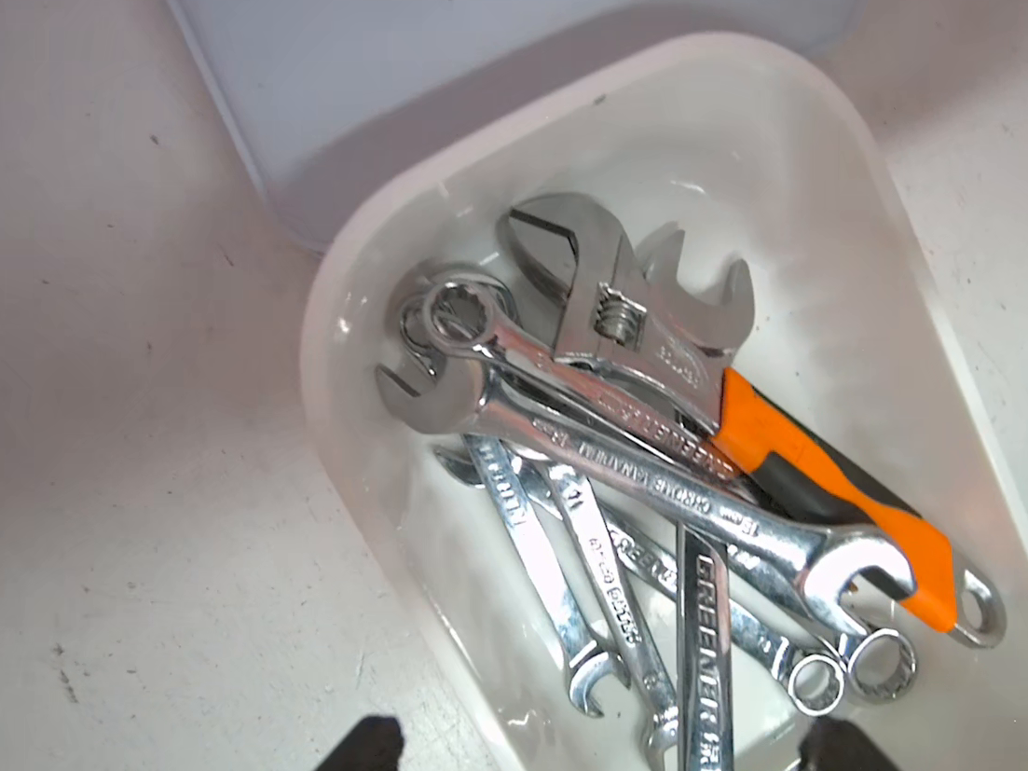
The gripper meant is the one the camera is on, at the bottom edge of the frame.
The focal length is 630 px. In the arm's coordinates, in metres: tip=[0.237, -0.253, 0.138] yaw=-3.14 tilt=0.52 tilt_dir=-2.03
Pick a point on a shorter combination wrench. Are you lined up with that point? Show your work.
Shorter combination wrench: at (674, 488)
Spot straight below the gripper: (512, 553)
Offset right in the picture ≈ 0.045 m
Offset up in the picture ≈ 0.025 m
Picture right, in the arm's axes = (cos(yaw), sin(yaw)) = (cos(-3.14), sin(-3.14)) = (-1.000, -0.002)
Picture up, in the arm's axes = (-sin(yaw), cos(yaw)) = (0.002, -1.000)
Move = offset right × picture right + offset up × picture up = 0.045 × (-1.000, -0.002) + 0.025 × (0.002, -1.000) = (-0.045, -0.025) m
Target = tip + move = (0.237, -0.253) + (-0.045, -0.025) = (0.192, -0.278) m
Length of the move = √((-0.045)² + (-0.025)²) = 0.051 m
Lined up (within 0.02 m)? 0.051 ≥ 0.02, so no
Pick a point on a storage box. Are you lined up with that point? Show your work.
Storage box: at (966, 393)
Spot straight below the gripper: (512, 553)
Offset right in the picture ≈ 0.130 m
Offset up in the picture ≈ 0.052 m
Picture right, in the arm's axes = (cos(yaw), sin(yaw)) = (cos(-3.14), sin(-3.14)) = (-1.000, -0.002)
Picture up, in the arm's axes = (-sin(yaw), cos(yaw)) = (0.002, -1.000)
Move = offset right × picture right + offset up × picture up = 0.130 × (-1.000, -0.002) + 0.052 × (0.002, -1.000) = (-0.130, -0.052) m
Target = tip + move = (0.237, -0.253) + (-0.130, -0.052) = (0.107, -0.305) m
Length of the move = √((-0.130)² + (-0.052)²) = 0.140 m
Lined up (within 0.02 m)? 0.140 ≥ 0.02, so no
